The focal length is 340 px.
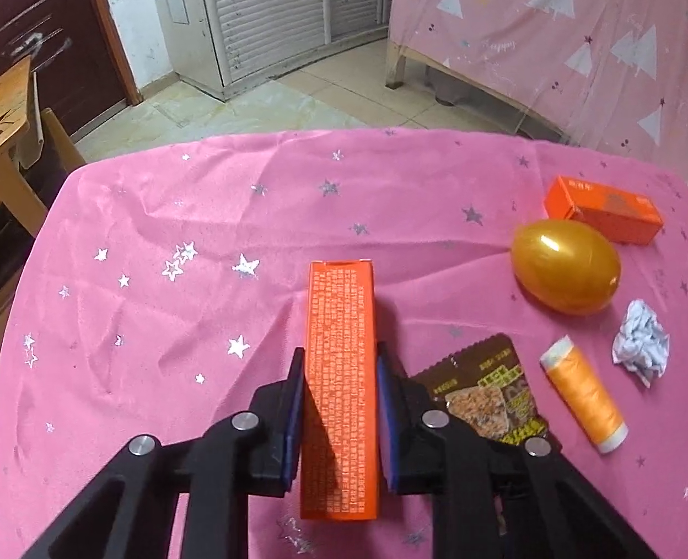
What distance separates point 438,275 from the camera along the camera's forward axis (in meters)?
0.150

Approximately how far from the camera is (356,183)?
178 mm

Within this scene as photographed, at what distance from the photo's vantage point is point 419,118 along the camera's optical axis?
1.427 m

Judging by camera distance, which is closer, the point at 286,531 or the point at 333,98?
the point at 286,531

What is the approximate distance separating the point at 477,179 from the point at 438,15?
4.785 feet

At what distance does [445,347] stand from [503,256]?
0.059 m

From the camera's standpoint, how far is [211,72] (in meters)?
1.398

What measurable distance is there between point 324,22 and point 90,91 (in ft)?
4.731

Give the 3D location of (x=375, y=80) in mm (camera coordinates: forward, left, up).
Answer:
(1603, -175, 1075)

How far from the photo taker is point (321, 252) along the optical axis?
0.155 m

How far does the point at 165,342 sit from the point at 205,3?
5.292 feet

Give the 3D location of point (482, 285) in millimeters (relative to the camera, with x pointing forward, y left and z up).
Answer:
(148, -64, -3)

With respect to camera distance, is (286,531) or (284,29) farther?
(284,29)

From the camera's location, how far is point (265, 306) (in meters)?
0.142

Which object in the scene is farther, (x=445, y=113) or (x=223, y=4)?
(x=445, y=113)

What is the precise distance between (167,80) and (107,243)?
2.146 metres

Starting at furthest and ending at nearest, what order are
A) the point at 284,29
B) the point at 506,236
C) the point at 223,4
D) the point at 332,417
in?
the point at 284,29
the point at 223,4
the point at 506,236
the point at 332,417

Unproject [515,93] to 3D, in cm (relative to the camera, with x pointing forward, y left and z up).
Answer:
(112.6, -71.8, 76.9)

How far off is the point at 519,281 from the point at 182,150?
8.49 inches

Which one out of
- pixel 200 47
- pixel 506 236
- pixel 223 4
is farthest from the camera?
pixel 200 47

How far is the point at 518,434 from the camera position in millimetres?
103

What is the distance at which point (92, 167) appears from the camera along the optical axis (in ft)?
0.634

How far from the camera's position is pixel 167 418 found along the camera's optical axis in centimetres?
11.7
